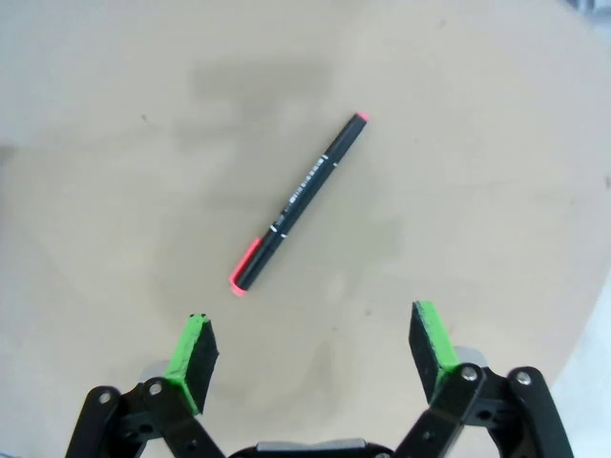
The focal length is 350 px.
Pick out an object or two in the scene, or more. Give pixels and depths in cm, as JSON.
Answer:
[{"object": "table", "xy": [458, 143], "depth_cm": 20.9}]

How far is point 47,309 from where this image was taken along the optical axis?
0.198 m

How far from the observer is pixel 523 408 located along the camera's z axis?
0.229 ft

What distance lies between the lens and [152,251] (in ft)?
0.655

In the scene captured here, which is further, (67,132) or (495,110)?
(495,110)

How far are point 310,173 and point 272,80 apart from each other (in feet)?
0.191

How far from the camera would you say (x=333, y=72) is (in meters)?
0.187

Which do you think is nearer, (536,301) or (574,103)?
(574,103)

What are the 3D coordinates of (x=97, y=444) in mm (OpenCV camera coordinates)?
(-53, 53, 65)

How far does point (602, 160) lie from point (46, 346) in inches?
19.94

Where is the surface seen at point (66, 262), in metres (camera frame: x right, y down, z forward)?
(-0.160, 0.018, 0.192)

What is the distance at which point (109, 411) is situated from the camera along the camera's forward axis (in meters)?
0.076

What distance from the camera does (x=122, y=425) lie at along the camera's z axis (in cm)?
8.1

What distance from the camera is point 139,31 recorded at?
16.2 cm

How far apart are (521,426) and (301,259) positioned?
0.162m

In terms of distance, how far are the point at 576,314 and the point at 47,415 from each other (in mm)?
536

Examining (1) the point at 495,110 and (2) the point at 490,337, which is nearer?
(1) the point at 495,110

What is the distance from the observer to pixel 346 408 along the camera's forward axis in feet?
0.851
